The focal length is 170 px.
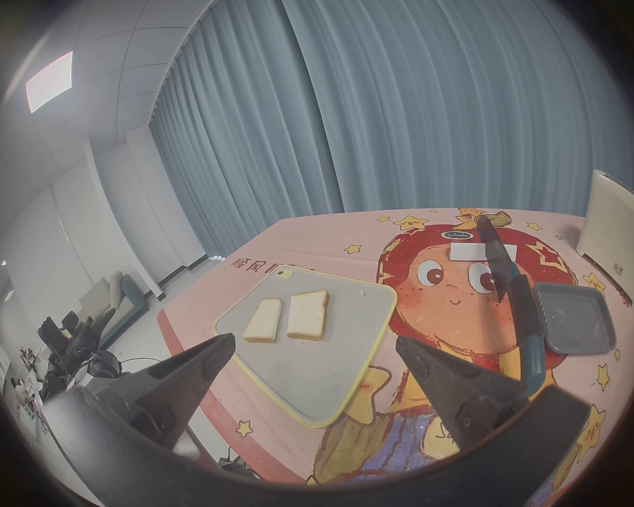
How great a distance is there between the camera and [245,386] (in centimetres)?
16.1

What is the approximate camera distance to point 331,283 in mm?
281

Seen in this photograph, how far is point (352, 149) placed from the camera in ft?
2.847

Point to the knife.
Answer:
(512, 290)

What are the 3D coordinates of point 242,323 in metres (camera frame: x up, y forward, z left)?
(-0.112, 0.252, 0.121)

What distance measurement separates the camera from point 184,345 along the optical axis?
0.774 feet

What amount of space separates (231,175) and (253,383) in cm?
177.5

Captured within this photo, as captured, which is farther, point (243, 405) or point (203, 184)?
point (203, 184)

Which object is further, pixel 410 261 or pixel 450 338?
pixel 410 261

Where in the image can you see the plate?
(576, 318)

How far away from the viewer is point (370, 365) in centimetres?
15.2

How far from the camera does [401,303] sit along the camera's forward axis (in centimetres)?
20.7

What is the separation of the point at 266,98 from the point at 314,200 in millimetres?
799

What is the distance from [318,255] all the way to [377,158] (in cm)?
76.0

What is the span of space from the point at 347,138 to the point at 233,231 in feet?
5.669

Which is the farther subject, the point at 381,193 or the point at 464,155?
the point at 381,193

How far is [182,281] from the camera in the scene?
2.507m

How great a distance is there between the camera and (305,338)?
0.200 m

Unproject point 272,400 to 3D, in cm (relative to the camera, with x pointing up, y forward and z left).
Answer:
(-15.3, 14.2, 4.7)
